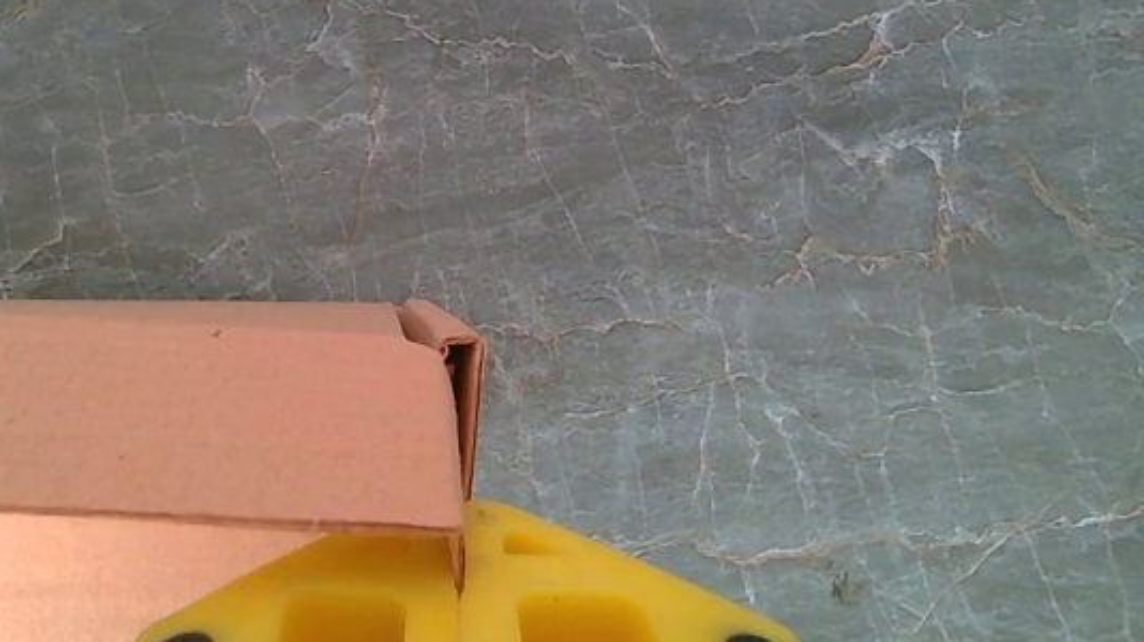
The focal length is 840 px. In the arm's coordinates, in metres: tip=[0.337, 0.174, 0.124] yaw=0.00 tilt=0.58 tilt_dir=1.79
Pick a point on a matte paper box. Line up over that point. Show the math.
Matte paper box: pixel (13, 480)
Spot straight below the gripper: (533, 424)
Offset right in the image ≈ -0.038 m
Offset up in the image ≈ 0.010 m (measured parallel to the ground, though from here the point appears below the landing spot)
Image right, in the arm's axes = (cos(yaw), sin(yaw)) = (cos(0.00), sin(0.00)) = (1.000, 0.000)
Image up, in the arm's axes = (-sin(yaw), cos(yaw)) = (0.000, 1.000)
Move = offset right * image right + offset up * image up = -0.038 * (1.000, 0.000) + 0.010 * (0.000, 1.000) = (-0.038, 0.010) m
Goal = tip + move = (0.337, 0.174) + (-0.038, 0.010) = (0.299, 0.184) m
Length of the move = sqrt((-0.038)^2 + 0.010^2) = 0.039 m
Lined up before the move (within 0.02 m)? 0.039 >= 0.02, so no
